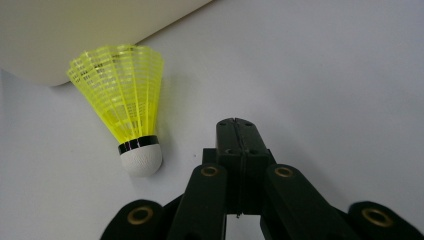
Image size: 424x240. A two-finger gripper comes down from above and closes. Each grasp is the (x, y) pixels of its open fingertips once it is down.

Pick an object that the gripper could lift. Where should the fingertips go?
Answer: [[69, 103], [178, 89]]

